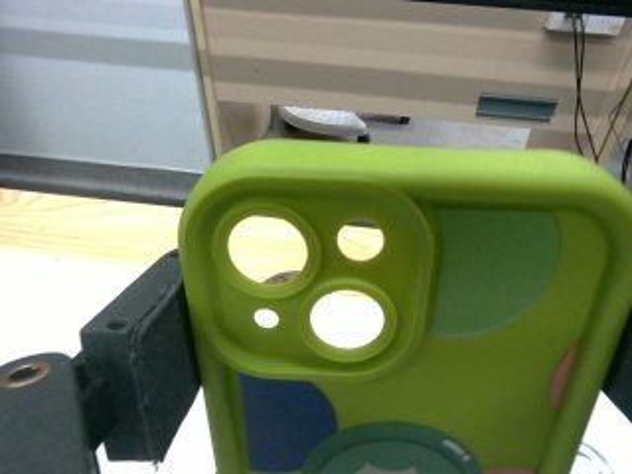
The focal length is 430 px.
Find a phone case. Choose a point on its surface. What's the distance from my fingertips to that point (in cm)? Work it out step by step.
Where the fingertips would meet: pixel (388, 261), depth ≈ 11.2 cm
Phone case: pixel (484, 303), depth ≈ 6.7 cm
Forward = object depth − fingertip depth = 6.7 − 11.2 = -4.5 cm
Right of the fingertips ≈ 1.2 cm
Down from the fingertips ≈ 0.4 cm
Straight-line distance = √(forward² + right² + down²) = √((-4.5)² + 1.2² + 0.4²) = 4.7 cm
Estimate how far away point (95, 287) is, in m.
0.254
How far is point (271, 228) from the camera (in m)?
0.337
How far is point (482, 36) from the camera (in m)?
1.103
